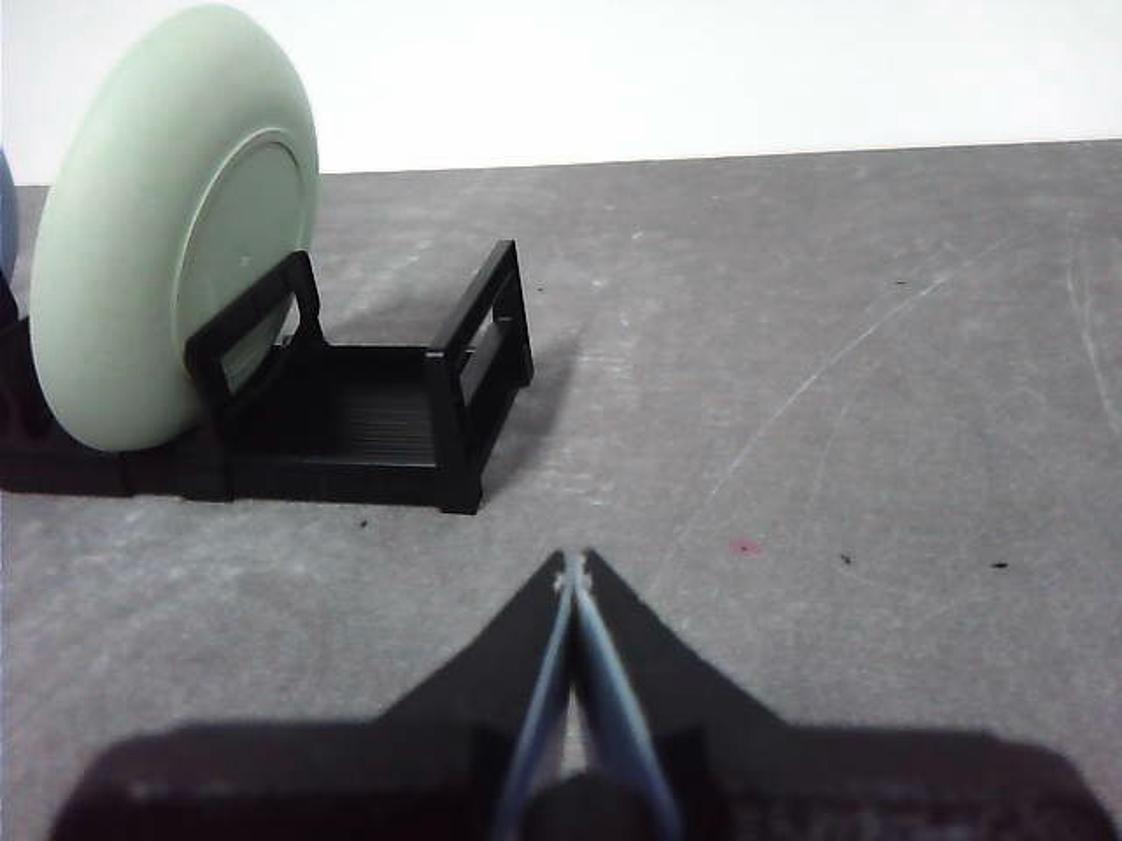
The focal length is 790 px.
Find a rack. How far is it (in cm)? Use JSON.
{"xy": [337, 421], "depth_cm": 39.8}
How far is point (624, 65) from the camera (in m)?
0.713
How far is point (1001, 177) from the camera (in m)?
0.615
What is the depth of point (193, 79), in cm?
28.1
